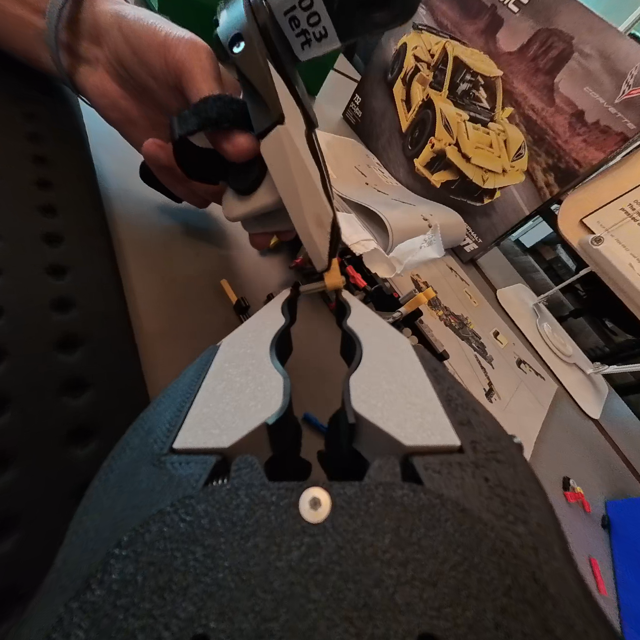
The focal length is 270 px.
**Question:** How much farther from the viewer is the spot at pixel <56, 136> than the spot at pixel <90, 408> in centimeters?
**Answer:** My estimate is 6.2 centimetres.

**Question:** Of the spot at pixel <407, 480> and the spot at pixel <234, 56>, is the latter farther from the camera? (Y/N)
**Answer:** Y

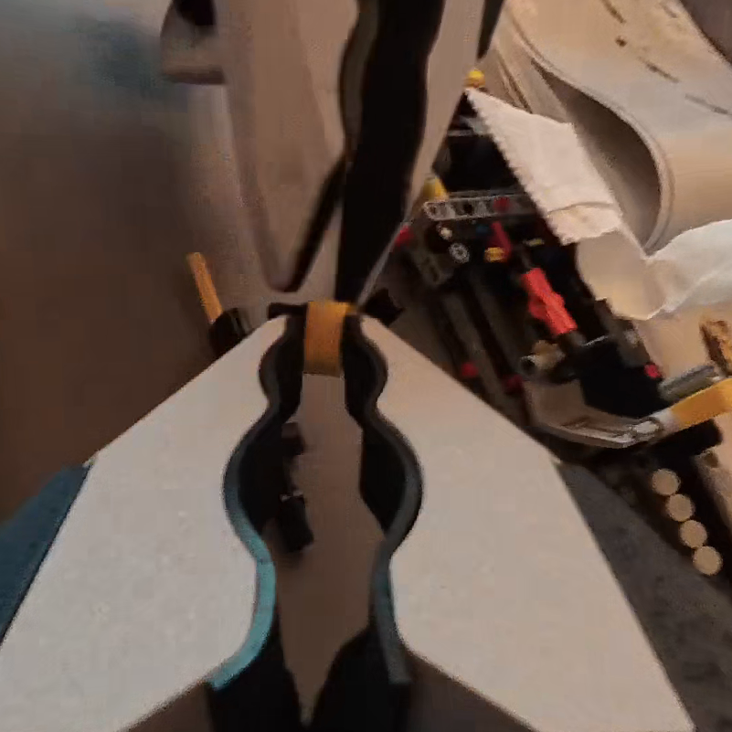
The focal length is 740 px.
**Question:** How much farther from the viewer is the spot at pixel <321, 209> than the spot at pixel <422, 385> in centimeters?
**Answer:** My estimate is 2.4 centimetres.

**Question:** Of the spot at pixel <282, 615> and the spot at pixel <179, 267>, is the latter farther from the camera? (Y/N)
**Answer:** Y

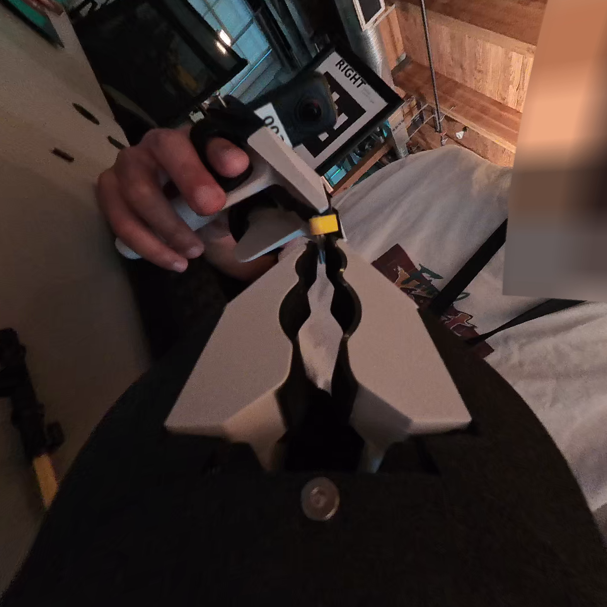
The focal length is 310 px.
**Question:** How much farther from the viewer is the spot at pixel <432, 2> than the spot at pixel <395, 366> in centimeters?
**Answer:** My estimate is 286.8 centimetres.

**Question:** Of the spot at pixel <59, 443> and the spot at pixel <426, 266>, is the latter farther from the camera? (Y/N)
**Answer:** Y

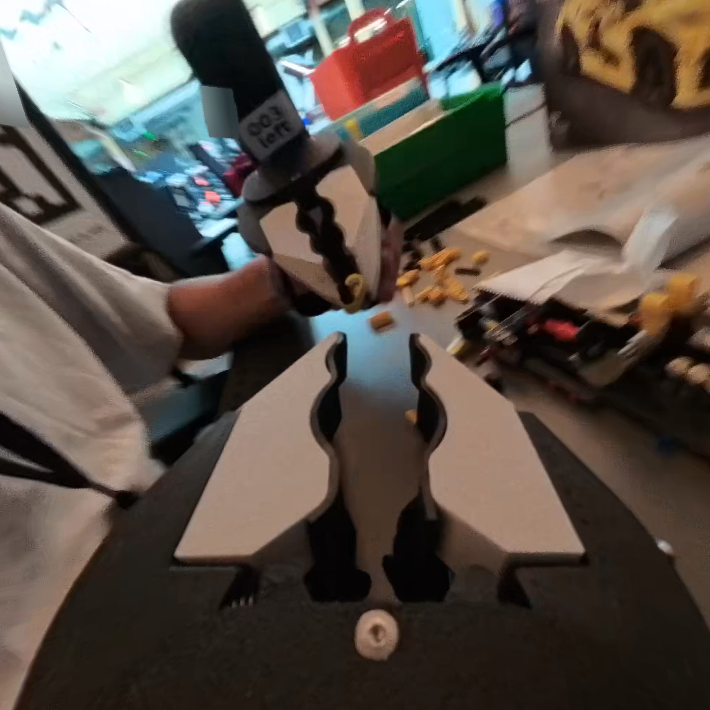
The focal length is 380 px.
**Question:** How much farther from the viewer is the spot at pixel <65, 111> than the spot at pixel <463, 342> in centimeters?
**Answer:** My estimate is 465.6 centimetres.

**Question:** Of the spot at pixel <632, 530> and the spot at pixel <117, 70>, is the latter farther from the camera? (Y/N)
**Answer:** Y

